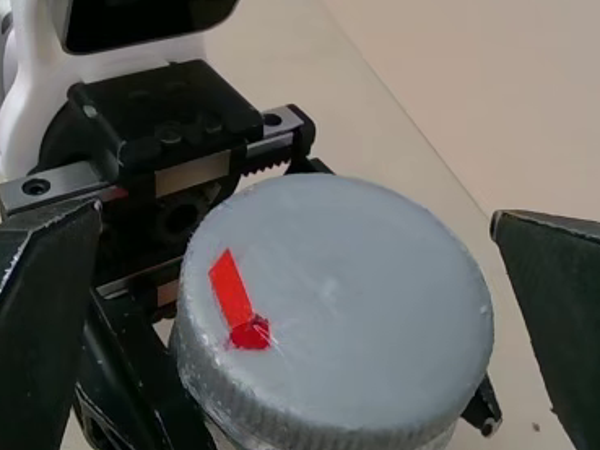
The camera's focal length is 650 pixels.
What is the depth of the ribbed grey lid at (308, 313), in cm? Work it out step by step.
True size ≈ 4.6 cm
Edge pixels: (181, 288), (490, 349)
Apparent size = √((490 - 181)² + (349 - 288)²) = 315 px
Depth = focal length × true size / apparent size = 650 × 4.6 / 315 = 9.5 cm
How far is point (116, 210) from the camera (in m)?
0.142
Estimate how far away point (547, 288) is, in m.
0.087
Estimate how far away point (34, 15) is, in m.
0.142
